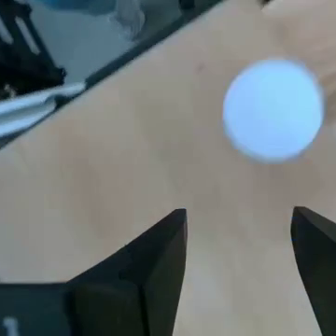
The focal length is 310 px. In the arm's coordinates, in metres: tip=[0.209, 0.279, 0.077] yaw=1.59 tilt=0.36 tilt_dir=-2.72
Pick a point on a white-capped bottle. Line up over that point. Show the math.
White-capped bottle: pixel (273, 111)
Spot straight below the gripper: (244, 206)
Offset right in the image ≈ 0.009 m
Offset up in the image ≈ 0.035 m
Image right, in the arm's axes = (cos(yaw), sin(yaw)) = (cos(1.59), sin(1.59)) = (-0.019, 1.000)
Image up, in the arm's axes = (-sin(yaw), cos(yaw)) = (-1.000, -0.019)
Move = offset right × image right + offset up × image up = 0.009 × (-0.019, 1.000) + 0.035 × (-1.000, -0.019) = (-0.035, 0.008) m
Target = tip + move = (0.209, 0.279) + (-0.035, 0.008) = (0.174, 0.287) m
Distance to move = √((-0.035)² + 0.008²) = 0.036 m
Lined up before moving (within 0.02 m)? 0.036 ≥ 0.02, so no
